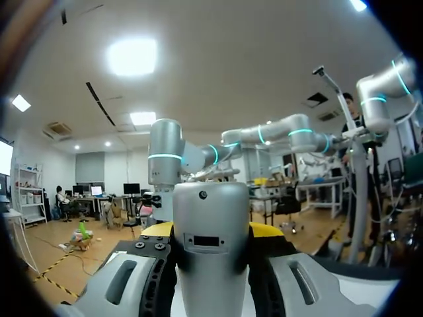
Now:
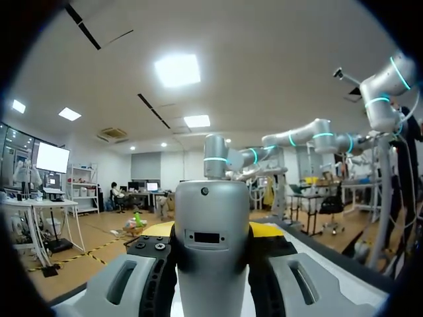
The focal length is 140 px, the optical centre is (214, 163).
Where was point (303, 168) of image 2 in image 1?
[252, 170]
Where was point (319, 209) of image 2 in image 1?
[275, 209]
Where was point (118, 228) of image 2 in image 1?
[66, 241]
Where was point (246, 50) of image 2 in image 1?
[211, 43]
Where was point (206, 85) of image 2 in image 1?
[160, 77]
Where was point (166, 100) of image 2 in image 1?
[115, 92]
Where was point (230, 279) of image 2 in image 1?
on the gripper
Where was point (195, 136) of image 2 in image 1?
[140, 135]
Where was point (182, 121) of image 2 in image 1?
[127, 118]
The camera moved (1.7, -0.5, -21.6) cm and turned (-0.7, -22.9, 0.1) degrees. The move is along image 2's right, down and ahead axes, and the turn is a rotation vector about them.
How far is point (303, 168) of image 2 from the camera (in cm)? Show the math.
In image 1: (252, 170)
Lens distortion: too large to triangulate
Depth by eye ≈ 441.7 cm
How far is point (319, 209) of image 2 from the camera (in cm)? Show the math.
In image 1: (275, 209)
Lens distortion: too large to triangulate
Depth by eye ≈ 190.5 cm
